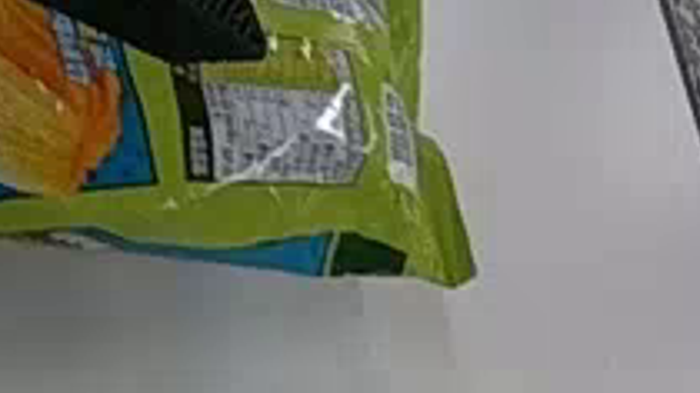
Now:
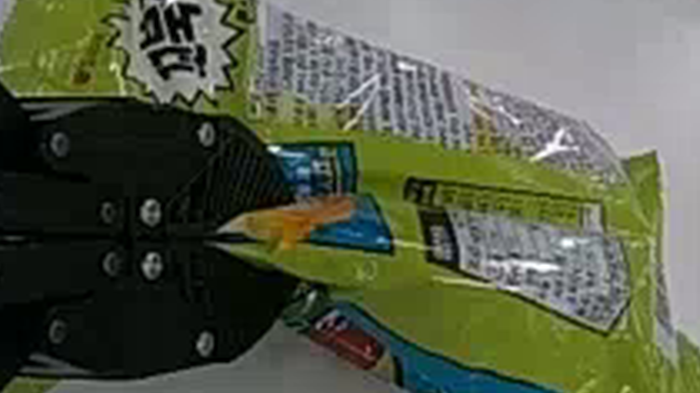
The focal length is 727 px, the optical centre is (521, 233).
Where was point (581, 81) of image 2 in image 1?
out of view
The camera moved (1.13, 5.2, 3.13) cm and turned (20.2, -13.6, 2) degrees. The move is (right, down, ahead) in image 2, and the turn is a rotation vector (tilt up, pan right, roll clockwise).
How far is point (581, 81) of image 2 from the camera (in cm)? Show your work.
Same point in image 1: out of view, so can't triangulate
Depth by eye ≈ 45.9 cm
